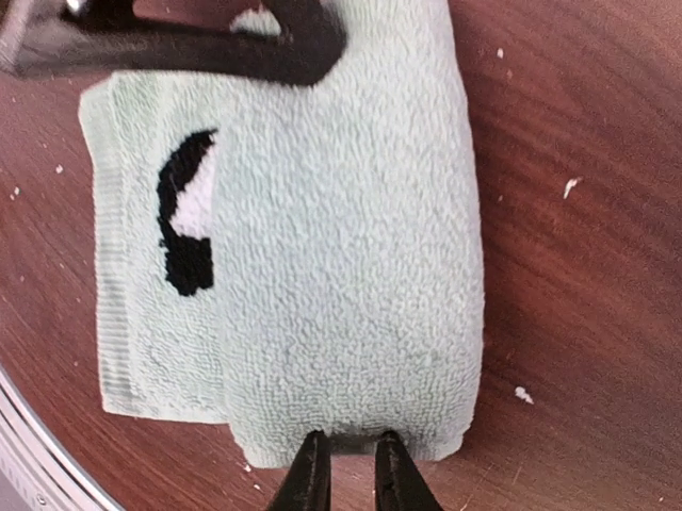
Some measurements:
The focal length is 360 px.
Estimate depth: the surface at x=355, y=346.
roughly 8.7 cm

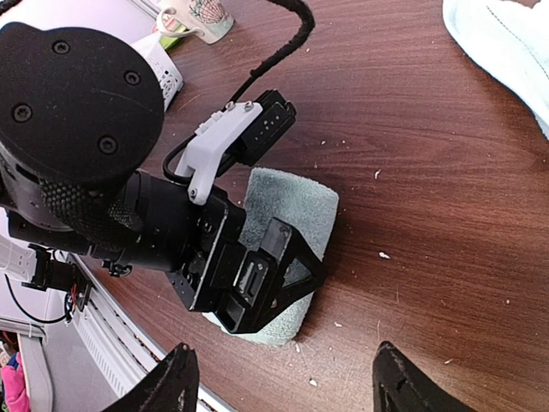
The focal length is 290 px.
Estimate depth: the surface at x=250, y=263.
roughly 15.6 cm

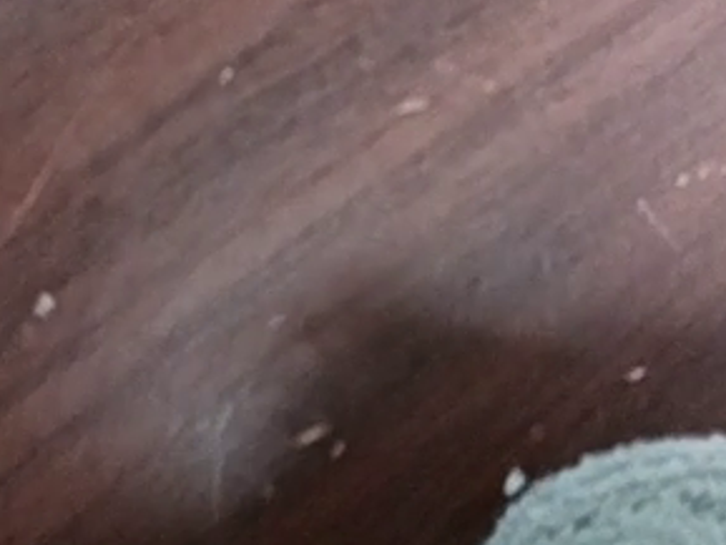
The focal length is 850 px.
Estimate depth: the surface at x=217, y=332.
roughly 8.2 cm

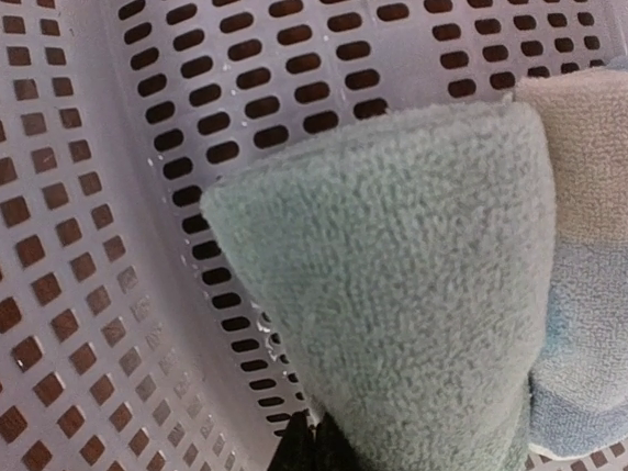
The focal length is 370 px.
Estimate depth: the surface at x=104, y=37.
roughly 9.8 cm

